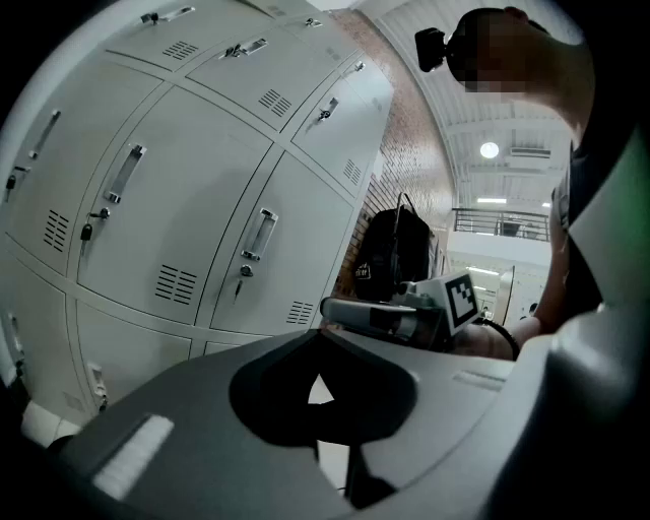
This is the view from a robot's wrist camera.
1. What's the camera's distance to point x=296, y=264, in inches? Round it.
14 in
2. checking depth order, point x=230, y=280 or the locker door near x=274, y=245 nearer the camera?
point x=230, y=280
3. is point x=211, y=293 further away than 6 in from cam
yes
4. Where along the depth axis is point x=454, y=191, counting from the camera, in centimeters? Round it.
391 cm
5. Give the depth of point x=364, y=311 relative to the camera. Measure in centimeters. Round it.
15 cm
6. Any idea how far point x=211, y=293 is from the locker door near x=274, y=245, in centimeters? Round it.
16 cm
